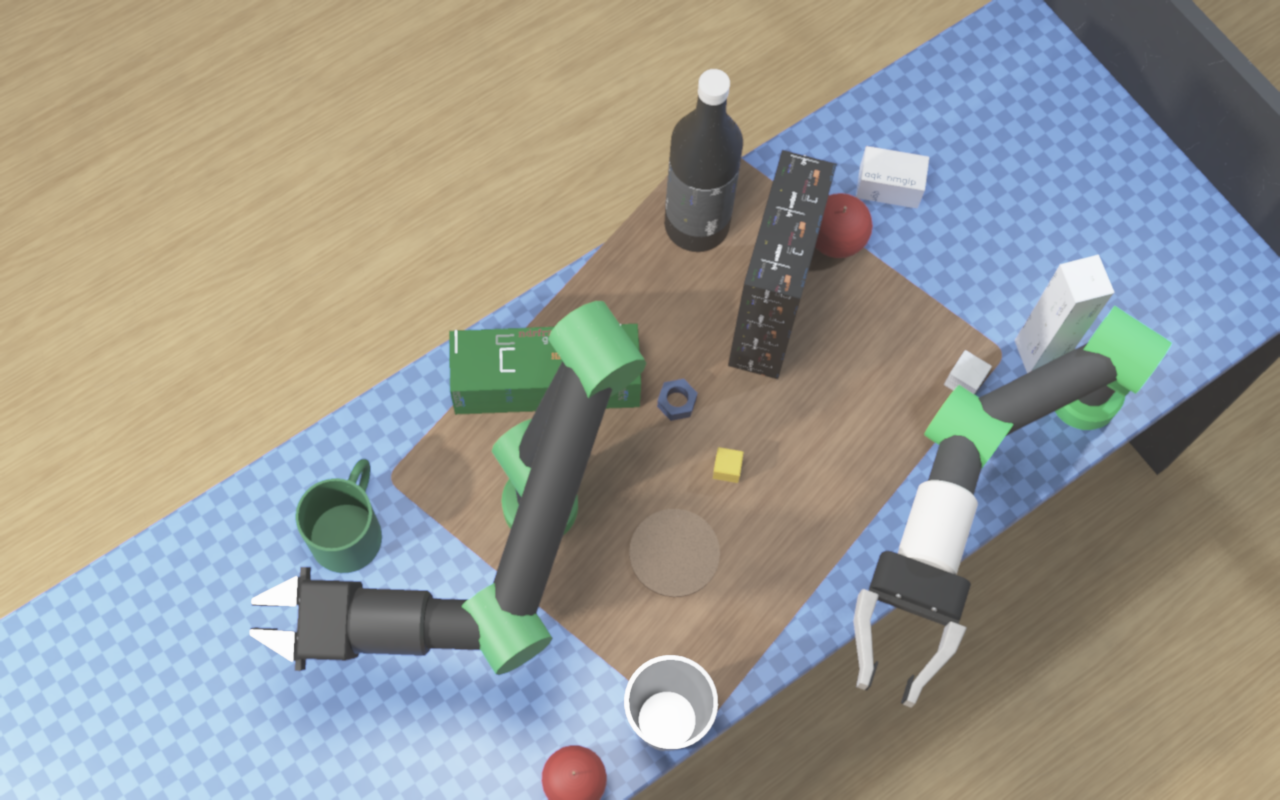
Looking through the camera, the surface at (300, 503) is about 168 centimetres away.
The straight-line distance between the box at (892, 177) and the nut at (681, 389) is 35 centimetres.
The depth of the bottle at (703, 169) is 171 centimetres.
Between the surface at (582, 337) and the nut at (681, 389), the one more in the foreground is the surface at (582, 337).
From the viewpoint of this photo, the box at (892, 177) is 188 centimetres away.
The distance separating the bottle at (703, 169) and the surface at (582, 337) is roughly 35 centimetres.
